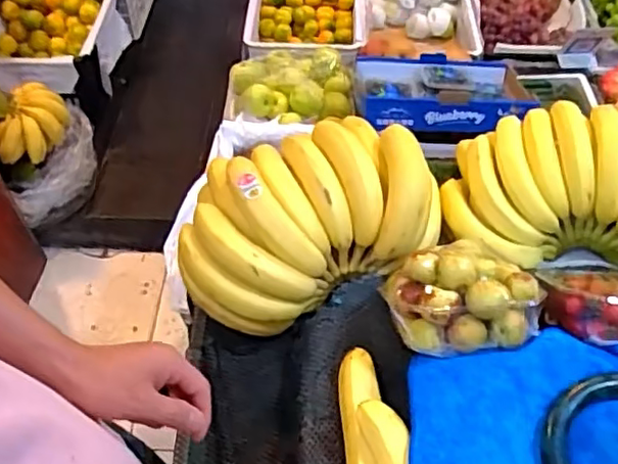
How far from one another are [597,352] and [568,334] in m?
0.028

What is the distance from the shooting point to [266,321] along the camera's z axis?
2.320ft

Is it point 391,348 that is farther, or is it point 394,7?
point 394,7

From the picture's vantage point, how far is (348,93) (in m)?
1.807

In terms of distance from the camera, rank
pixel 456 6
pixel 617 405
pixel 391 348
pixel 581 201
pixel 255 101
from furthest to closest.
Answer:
1. pixel 456 6
2. pixel 255 101
3. pixel 581 201
4. pixel 391 348
5. pixel 617 405

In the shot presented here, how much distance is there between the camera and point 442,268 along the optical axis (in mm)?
591

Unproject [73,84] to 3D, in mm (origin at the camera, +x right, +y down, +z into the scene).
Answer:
(-764, -478, 2071)

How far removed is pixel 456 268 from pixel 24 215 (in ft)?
5.174

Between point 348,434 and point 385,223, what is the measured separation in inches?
9.20

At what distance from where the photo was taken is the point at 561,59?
1.984 meters

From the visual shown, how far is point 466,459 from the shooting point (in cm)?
51.9

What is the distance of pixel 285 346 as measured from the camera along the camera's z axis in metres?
0.744

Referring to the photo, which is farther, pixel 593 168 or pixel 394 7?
pixel 394 7

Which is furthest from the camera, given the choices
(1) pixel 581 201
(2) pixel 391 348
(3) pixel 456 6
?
(3) pixel 456 6

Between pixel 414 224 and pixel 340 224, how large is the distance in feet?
0.267

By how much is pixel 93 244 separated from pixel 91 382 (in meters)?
1.551

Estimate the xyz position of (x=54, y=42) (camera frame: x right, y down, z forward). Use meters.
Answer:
(-0.856, -0.638, 2.153)

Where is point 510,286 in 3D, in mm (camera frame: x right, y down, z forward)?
(185, 50, 587)

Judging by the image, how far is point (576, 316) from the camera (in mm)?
616

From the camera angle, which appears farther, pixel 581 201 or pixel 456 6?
pixel 456 6

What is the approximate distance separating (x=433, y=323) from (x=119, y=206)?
154.4 cm

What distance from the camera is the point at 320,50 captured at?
194.4 cm

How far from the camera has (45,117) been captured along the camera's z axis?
72.03 inches
